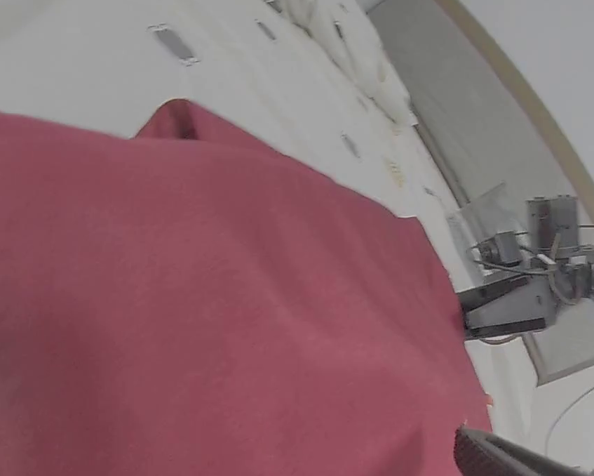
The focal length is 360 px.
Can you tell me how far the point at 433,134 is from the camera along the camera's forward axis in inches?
46.13

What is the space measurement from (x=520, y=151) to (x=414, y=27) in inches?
23.76

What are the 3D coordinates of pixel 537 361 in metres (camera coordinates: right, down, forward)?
(0.721, 0.358, 0.942)

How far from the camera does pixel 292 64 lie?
1.511ft

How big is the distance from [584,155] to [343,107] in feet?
3.23

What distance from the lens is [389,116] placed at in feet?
2.75

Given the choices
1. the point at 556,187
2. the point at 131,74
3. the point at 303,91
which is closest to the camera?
the point at 131,74

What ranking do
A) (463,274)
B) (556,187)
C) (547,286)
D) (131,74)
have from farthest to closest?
(556,187) → (463,274) → (547,286) → (131,74)

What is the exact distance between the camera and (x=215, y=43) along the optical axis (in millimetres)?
303

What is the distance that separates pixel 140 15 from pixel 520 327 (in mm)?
387

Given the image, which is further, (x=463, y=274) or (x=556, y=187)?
(x=556, y=187)

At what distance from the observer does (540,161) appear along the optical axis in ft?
3.20

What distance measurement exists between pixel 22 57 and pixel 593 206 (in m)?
1.28

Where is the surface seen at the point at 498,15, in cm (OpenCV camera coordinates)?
(77.5, -85.2, 117.8)

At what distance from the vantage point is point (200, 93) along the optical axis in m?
0.24

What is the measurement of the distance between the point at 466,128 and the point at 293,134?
992 mm

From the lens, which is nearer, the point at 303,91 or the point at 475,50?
the point at 303,91

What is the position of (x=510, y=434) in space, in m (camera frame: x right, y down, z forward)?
(0.325, 0.290, 0.461)

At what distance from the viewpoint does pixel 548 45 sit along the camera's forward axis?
42.38 inches

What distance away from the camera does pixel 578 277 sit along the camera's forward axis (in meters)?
0.31

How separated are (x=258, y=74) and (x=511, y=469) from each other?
35.7 cm

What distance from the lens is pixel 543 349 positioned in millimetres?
949

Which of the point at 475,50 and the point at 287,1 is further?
the point at 475,50
